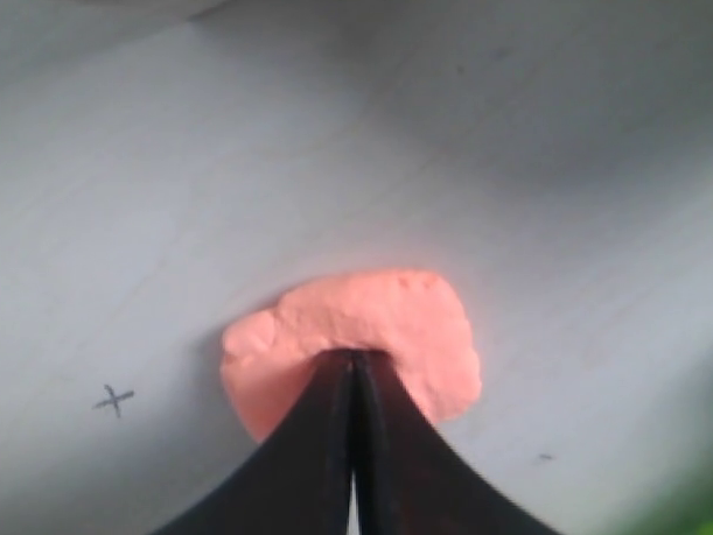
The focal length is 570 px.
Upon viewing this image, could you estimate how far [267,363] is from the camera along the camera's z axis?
0.112m

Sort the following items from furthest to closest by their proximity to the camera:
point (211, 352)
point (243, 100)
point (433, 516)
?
point (211, 352)
point (243, 100)
point (433, 516)

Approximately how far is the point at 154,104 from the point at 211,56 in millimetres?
13

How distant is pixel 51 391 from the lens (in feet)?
0.397

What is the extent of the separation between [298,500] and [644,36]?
3.53 inches

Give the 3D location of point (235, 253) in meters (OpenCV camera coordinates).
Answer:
(-0.023, -0.003, 0.109)

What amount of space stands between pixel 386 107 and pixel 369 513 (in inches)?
2.52

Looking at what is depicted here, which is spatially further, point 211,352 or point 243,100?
point 211,352

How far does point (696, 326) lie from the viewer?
0.119m

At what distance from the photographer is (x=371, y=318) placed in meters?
0.108

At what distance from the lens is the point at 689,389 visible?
4.96 inches

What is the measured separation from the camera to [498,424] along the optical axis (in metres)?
0.128

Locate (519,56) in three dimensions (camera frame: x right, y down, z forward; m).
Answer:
(0.028, -0.036, 0.096)

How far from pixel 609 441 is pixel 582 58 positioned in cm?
8.3

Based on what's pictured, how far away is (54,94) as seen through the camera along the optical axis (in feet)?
0.315

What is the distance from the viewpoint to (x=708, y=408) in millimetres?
128

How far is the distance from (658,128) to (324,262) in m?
0.065

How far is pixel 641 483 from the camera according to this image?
136 millimetres

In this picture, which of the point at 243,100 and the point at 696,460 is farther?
the point at 696,460

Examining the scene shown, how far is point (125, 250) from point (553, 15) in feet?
0.283

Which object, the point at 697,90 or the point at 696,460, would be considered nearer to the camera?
the point at 697,90

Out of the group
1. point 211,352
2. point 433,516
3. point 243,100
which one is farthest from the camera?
point 211,352

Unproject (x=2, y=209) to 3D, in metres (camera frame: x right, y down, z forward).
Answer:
(-0.064, -0.011, 0.104)
